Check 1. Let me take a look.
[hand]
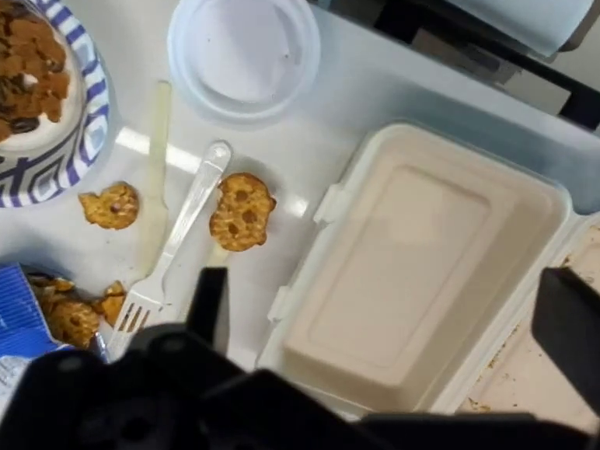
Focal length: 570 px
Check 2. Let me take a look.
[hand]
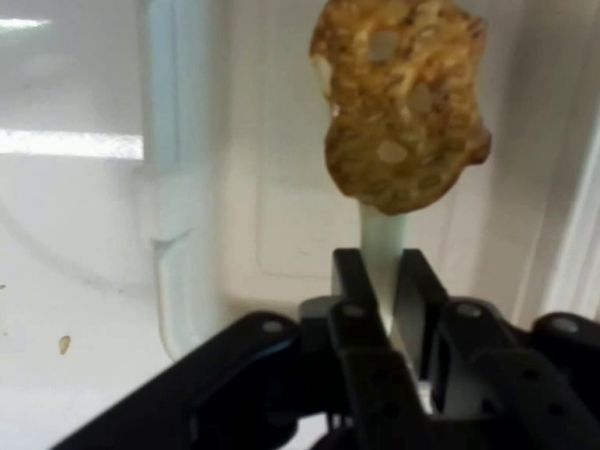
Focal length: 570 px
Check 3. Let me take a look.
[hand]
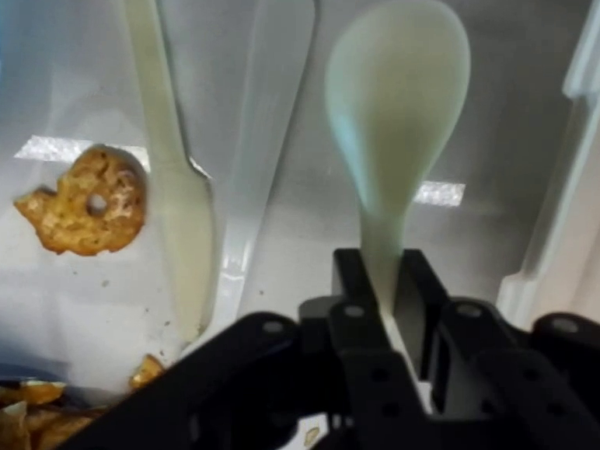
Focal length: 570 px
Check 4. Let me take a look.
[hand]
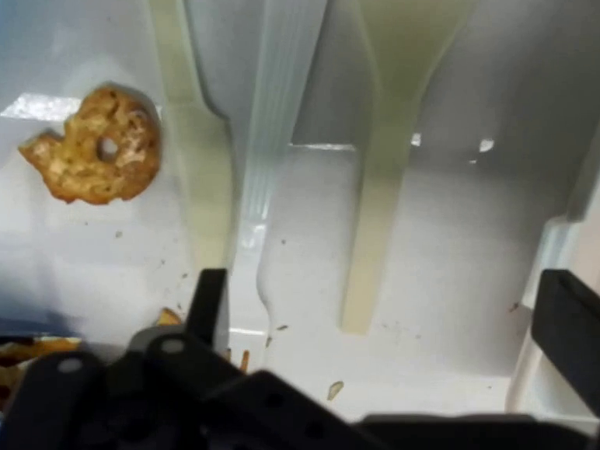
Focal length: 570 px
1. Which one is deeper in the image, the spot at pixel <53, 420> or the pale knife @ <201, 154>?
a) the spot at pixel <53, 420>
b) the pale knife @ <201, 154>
b)
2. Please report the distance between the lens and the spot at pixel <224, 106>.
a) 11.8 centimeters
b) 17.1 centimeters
b)
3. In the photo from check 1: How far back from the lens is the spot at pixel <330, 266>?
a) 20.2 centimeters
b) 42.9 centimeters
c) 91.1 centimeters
b)
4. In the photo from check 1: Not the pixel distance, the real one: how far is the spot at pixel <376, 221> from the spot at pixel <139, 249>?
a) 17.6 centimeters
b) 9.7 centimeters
a)
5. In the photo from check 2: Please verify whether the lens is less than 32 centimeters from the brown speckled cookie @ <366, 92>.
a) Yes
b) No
a)
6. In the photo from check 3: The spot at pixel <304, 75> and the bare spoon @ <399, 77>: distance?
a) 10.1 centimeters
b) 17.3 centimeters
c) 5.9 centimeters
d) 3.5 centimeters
d)
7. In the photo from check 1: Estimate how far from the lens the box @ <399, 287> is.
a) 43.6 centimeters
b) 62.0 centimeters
a)
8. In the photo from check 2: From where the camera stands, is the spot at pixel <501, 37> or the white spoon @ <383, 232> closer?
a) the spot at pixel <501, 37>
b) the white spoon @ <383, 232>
b)
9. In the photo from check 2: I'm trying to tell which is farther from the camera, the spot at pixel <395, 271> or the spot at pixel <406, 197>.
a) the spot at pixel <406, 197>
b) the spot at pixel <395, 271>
b)
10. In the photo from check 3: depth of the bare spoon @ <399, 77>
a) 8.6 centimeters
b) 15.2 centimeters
b)
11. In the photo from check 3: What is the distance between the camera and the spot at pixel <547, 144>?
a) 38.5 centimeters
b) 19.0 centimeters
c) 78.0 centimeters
b)
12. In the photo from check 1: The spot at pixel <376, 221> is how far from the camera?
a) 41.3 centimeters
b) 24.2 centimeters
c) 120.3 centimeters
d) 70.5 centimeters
a)
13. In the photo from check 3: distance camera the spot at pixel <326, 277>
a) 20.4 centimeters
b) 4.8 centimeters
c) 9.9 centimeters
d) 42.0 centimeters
a)
